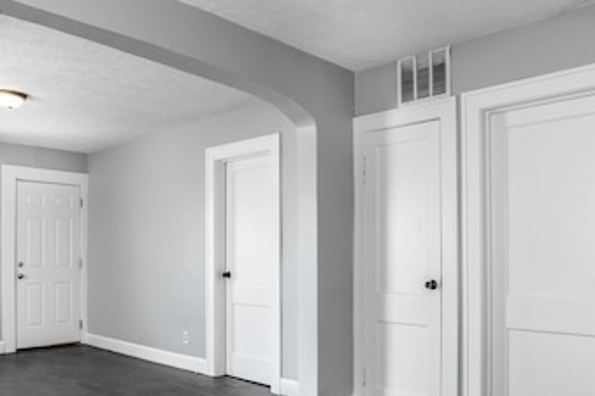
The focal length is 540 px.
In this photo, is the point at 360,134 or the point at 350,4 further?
the point at 360,134

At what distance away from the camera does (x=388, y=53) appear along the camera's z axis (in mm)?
3796

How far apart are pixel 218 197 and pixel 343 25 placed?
2.47 metres

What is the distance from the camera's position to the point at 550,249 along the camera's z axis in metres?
3.19

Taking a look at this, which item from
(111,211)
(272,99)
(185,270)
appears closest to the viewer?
(272,99)

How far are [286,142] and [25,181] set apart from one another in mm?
3916

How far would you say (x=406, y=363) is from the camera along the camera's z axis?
3.70 m

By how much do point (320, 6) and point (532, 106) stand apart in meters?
1.41

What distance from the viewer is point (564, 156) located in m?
3.18

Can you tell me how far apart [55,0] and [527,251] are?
2.88 m

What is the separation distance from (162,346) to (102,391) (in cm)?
128

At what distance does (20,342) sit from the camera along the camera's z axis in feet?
21.5

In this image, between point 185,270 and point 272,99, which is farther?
point 185,270

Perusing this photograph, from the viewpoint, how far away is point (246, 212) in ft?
16.8

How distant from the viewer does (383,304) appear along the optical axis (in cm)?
388

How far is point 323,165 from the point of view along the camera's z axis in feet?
12.7

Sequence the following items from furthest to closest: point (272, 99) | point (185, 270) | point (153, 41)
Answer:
point (185, 270) → point (272, 99) → point (153, 41)

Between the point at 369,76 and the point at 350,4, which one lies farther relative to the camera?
the point at 369,76

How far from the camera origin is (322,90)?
3.90 meters

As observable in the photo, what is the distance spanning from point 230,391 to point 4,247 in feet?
12.2

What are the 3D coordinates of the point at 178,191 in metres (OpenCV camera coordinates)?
(-1.27, -0.05, 5.81)

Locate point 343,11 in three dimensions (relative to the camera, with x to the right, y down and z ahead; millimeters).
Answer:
(260, -1036, 3150)

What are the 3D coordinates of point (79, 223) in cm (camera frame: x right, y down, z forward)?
(-291, 36, 723)
